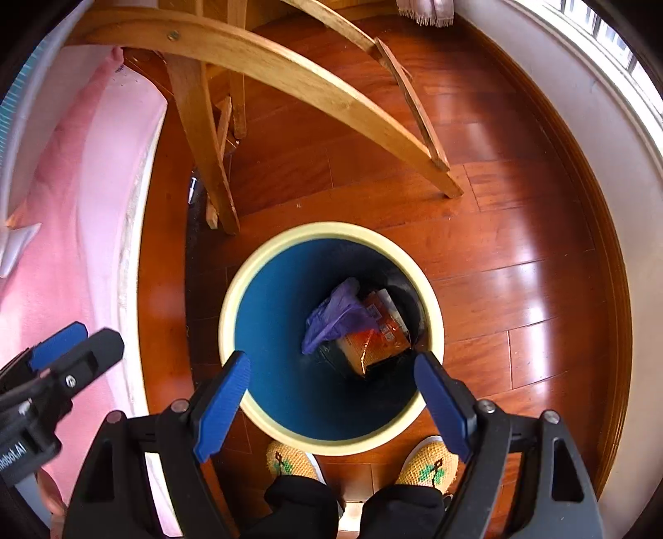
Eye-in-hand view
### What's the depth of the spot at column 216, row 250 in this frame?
0.597m

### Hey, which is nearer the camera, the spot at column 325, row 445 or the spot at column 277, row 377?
the spot at column 325, row 445

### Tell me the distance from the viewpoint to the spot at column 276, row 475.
0.422m

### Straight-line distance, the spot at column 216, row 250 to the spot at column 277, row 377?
0.407m

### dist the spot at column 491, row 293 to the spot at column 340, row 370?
0.319m

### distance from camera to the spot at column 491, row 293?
0.409m

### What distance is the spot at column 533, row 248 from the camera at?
0.389m

